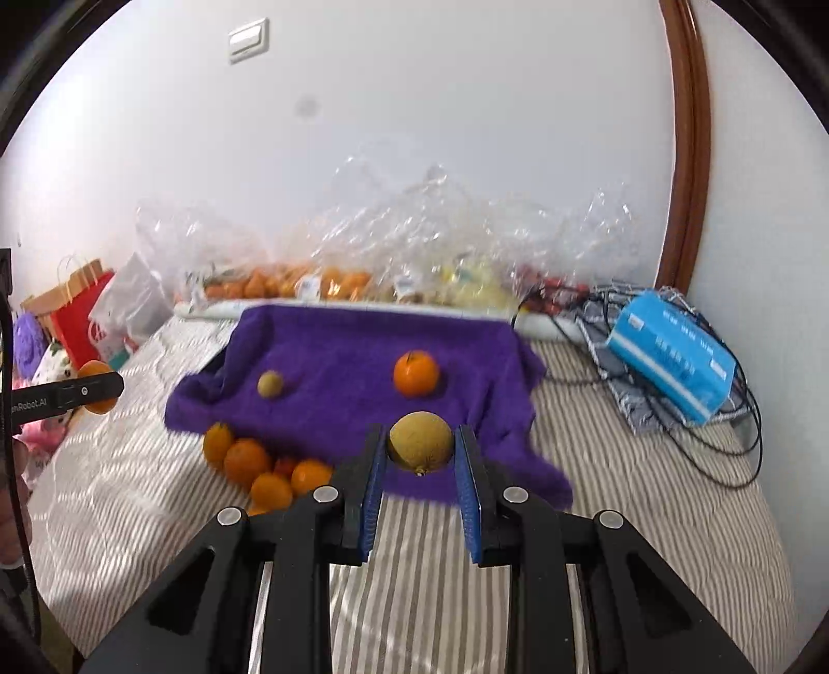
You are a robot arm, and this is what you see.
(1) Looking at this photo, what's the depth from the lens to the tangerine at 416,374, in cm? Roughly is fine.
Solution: 29 cm.
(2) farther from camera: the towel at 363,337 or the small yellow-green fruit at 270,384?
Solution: The towel.
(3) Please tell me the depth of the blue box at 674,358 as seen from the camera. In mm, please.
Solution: 252 mm.
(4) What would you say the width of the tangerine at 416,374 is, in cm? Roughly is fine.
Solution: 4 cm.
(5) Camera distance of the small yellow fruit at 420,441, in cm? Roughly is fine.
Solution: 11 cm.
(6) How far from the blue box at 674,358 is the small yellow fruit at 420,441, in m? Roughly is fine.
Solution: 0.30 m.
